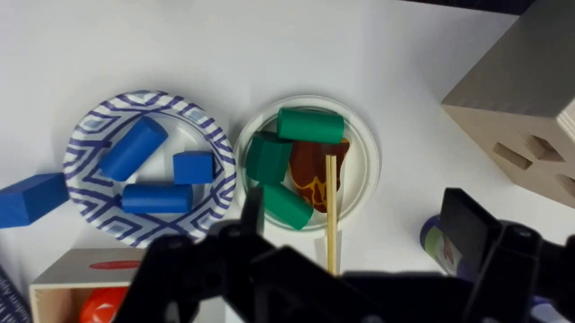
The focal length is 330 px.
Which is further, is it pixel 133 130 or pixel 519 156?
pixel 519 156

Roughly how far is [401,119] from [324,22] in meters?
0.129

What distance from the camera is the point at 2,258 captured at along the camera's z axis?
35.0 centimetres

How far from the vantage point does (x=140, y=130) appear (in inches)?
11.48

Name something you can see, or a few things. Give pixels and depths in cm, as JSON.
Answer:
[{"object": "plain white plate", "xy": [369, 157], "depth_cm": 34.7}, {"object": "pale wooden stick", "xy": [332, 202], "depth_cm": 32.8}]

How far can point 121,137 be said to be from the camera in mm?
316

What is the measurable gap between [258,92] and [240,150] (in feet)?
0.207

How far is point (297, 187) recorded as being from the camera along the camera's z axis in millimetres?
340

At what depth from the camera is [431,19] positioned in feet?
1.089

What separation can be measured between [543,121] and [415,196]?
167mm

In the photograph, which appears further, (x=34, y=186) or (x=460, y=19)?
(x=460, y=19)

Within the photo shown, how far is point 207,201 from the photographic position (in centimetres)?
32.3

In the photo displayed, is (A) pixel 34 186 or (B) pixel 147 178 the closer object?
(A) pixel 34 186

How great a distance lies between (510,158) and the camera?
1.109ft

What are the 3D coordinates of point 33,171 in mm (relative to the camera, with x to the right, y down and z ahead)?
(-254, 9, 327)

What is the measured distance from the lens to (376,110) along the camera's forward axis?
1.147 feet

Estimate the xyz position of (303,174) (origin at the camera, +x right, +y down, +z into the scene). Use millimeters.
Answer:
(14, 12, 335)

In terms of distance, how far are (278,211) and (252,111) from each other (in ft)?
0.347
